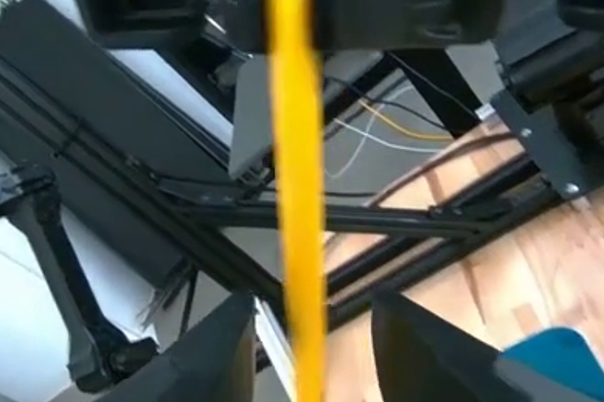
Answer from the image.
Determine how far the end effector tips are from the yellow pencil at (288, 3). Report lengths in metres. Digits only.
0.062
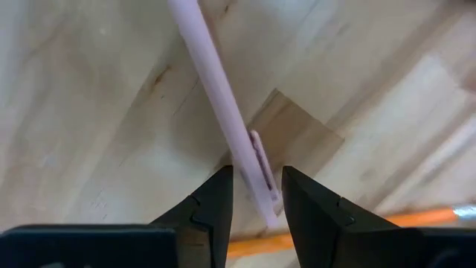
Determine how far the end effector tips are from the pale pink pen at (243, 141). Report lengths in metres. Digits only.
0.021
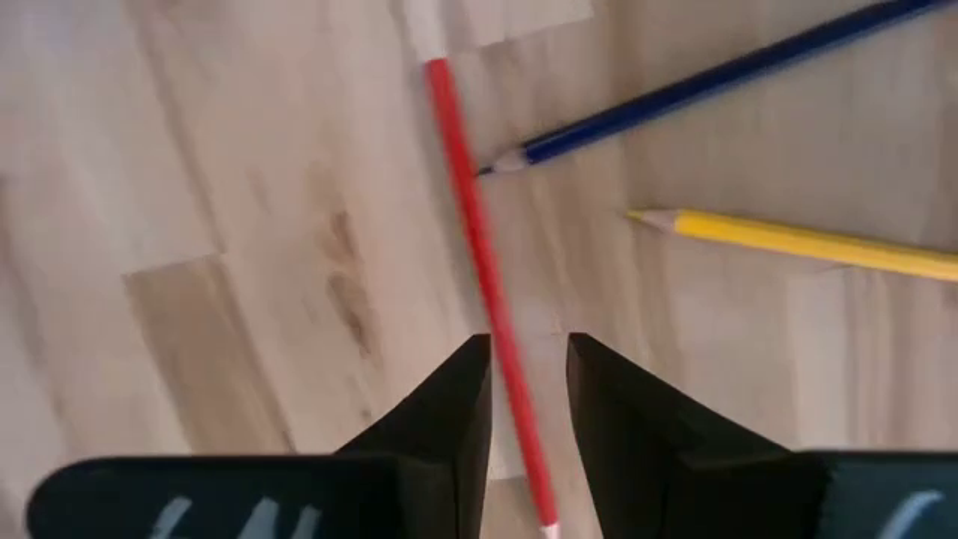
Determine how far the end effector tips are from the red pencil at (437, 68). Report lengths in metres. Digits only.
0.091
